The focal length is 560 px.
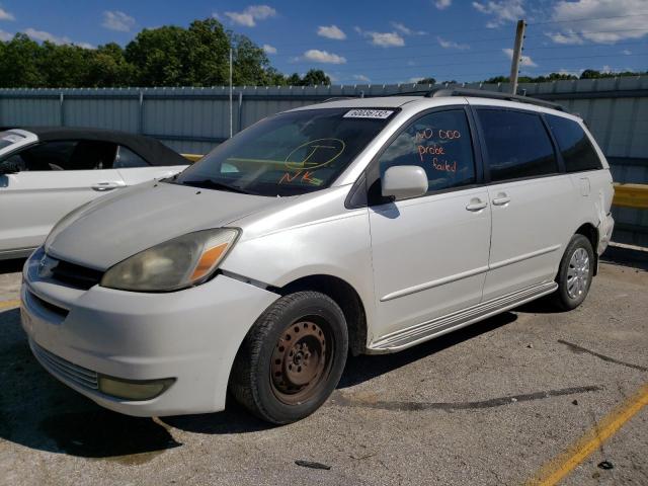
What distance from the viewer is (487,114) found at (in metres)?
4.04

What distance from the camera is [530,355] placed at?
4059 mm

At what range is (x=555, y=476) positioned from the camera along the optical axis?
2580 mm

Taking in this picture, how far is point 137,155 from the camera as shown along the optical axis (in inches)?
248

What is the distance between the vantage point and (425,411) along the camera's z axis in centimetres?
316

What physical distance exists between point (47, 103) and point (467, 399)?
22.8m

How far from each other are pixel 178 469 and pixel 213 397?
34cm

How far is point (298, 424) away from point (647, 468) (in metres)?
1.70

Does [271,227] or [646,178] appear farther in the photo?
[646,178]

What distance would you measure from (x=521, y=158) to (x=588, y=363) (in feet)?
5.12

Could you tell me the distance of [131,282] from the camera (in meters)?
2.48

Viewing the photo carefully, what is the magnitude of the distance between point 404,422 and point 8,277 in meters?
4.33

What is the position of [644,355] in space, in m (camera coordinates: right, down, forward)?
(2.37, 0.84, 4.17)

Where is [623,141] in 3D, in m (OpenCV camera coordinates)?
(5.30, -1.80, 9.97)

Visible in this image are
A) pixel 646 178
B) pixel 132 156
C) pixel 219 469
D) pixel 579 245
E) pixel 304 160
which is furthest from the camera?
pixel 646 178

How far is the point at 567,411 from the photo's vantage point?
10.6ft

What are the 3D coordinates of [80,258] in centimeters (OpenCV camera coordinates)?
(-117, 8, 270)

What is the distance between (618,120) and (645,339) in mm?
6739

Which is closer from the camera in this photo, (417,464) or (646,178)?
(417,464)

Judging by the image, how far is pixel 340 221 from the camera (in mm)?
2945

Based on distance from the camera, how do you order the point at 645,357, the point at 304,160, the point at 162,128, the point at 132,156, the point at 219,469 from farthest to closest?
the point at 162,128 > the point at 132,156 > the point at 645,357 > the point at 304,160 > the point at 219,469

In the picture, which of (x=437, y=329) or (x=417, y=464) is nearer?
(x=417, y=464)

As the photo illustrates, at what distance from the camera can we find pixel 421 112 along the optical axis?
3529 millimetres
